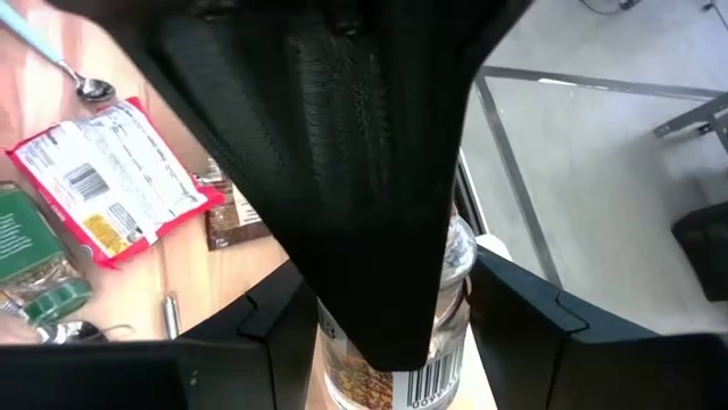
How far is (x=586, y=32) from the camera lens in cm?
261.8

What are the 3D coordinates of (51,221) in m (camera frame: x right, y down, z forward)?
(-0.255, 0.016, 0.301)

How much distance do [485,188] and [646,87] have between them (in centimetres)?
200.0

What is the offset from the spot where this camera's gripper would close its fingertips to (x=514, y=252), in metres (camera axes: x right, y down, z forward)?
(0.675, 0.205, 1.550)

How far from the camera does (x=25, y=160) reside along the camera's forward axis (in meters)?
0.295

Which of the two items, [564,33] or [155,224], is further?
[564,33]

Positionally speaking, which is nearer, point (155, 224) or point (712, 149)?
point (155, 224)

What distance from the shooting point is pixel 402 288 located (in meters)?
0.065

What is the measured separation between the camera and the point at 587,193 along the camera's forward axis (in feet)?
6.618

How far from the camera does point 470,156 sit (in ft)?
5.769

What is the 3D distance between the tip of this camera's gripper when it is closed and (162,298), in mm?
295

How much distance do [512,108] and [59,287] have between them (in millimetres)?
2105

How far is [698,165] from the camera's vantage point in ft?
8.502

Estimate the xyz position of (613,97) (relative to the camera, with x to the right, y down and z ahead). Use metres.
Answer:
(1.700, -0.709, 2.475)

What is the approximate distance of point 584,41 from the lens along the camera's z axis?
2.562 m

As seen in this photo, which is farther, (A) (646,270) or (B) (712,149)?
(B) (712,149)

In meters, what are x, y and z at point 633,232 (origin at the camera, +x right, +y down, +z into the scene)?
(1.516, 0.170, 2.050)

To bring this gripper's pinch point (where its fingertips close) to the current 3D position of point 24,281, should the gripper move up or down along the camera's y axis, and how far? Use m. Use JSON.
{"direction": "down", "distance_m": 0.038}

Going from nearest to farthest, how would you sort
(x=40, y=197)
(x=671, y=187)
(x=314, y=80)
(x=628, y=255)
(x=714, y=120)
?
(x=314, y=80)
(x=40, y=197)
(x=628, y=255)
(x=671, y=187)
(x=714, y=120)

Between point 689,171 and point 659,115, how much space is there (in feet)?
1.451

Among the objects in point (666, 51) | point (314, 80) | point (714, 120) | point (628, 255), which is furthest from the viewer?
point (666, 51)

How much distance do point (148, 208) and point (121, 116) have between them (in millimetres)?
91

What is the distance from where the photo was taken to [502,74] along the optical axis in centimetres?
208.2

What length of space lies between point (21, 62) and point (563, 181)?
2.138 meters

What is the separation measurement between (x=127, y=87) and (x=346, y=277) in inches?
16.41

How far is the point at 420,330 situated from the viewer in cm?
7.0

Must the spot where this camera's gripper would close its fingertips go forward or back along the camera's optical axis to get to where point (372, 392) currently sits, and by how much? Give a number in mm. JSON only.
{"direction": "back", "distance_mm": 24}
